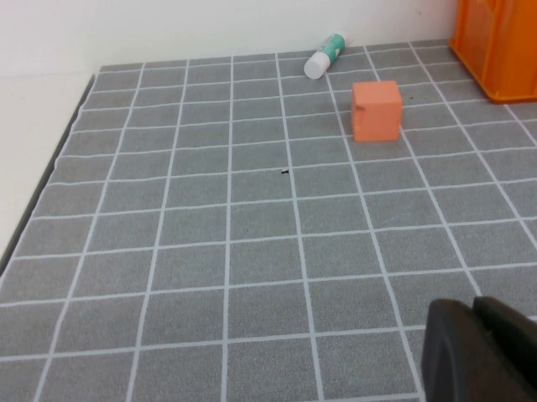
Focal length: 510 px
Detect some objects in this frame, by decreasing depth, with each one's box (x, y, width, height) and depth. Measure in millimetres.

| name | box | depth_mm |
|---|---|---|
| green and white tube | [304, 34, 42, 46] | 537 |
| orange plastic bin | [450, 0, 87, 103] | 442 |
| orange block | [352, 81, 50, 61] | 412 |

